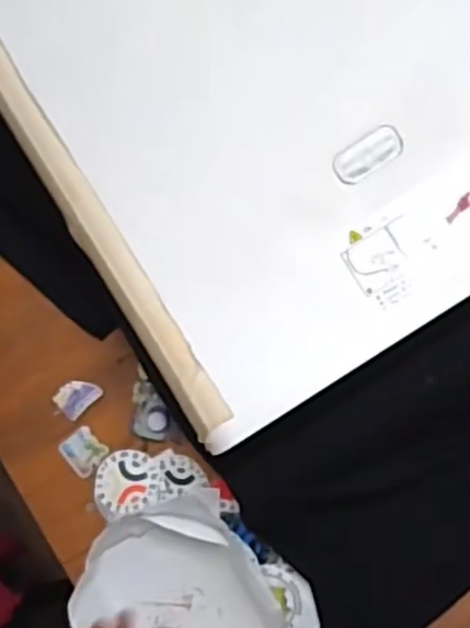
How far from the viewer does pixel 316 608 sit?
65.1 cm

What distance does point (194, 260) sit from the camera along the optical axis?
567 millimetres

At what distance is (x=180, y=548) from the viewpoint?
0.682 meters

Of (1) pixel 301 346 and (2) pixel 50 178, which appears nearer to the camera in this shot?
(1) pixel 301 346

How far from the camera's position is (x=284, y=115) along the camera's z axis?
576 mm

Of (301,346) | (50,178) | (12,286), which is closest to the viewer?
(301,346)

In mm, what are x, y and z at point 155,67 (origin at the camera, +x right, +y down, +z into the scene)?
(-55, -172, 601)

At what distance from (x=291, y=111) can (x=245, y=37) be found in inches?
2.52

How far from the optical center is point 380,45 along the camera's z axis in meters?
0.563

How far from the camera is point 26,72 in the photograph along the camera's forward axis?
0.611m

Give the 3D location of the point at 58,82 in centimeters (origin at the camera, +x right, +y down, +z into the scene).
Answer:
(-12.4, -16.0, 60.5)

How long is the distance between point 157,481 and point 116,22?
0.373 m

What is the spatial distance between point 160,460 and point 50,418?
0.116 meters

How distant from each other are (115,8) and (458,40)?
0.814ft

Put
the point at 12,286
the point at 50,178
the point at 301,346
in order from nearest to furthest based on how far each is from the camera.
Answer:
1. the point at 301,346
2. the point at 50,178
3. the point at 12,286

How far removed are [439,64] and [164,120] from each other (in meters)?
0.197

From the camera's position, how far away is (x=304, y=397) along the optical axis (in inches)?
21.15

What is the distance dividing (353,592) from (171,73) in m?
0.439

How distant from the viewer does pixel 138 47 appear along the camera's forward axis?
0.605 m

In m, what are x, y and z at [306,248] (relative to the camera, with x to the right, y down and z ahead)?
(0.052, -0.043, 0.555)

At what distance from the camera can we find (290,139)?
573 millimetres

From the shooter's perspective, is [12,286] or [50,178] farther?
[12,286]

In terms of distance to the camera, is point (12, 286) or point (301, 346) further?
point (12, 286)
